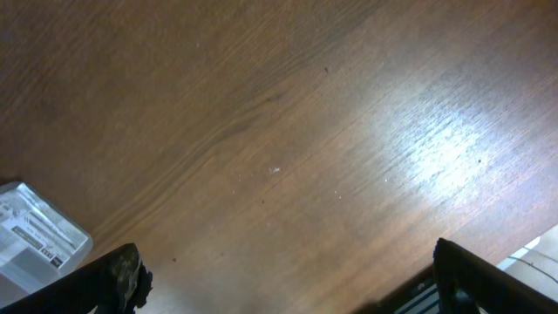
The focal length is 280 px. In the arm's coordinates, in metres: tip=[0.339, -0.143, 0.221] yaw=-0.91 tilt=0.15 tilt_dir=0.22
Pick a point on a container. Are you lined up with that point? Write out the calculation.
Container: pixel (45, 243)
Going straight down, the gripper lands at: (264, 128)
Gap right in the image ≈ -0.220 m
Gap up in the image ≈ -0.104 m
Image right, in the arm's axes = (cos(yaw), sin(yaw)) = (cos(-0.91), sin(-0.91)) = (0.614, -0.790)
Image up, in the arm's axes = (-sin(yaw), cos(yaw)) = (0.790, 0.614)
Move = gap right × image right + gap up × image up = -0.220 × (0.614, -0.790) + (-0.104) × (0.790, 0.614) = (-0.217, 0.110) m
Target = tip + move = (0.339, -0.143) + (-0.217, 0.110) = (0.122, -0.033) m
Length of the move = √((-0.217)² + 0.110²) = 0.243 m
Lined up (within 0.02 m)? 0.243 ≥ 0.02, so no
